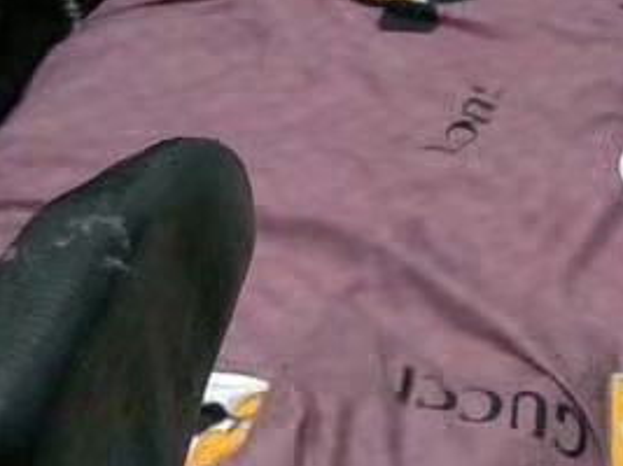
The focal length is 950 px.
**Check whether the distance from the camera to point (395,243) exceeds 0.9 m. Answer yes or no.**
No.

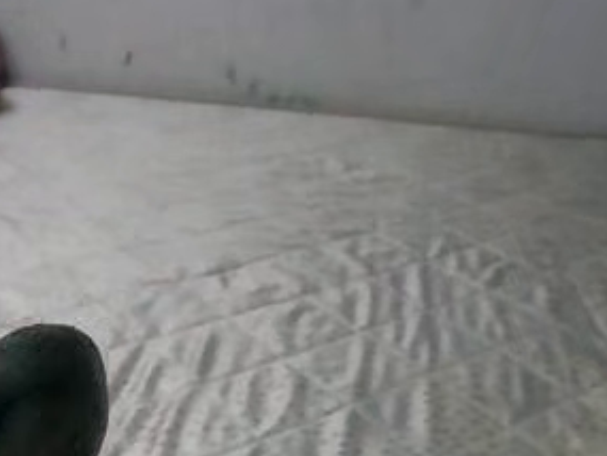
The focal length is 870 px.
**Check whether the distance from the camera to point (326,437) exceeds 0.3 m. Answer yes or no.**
Yes.

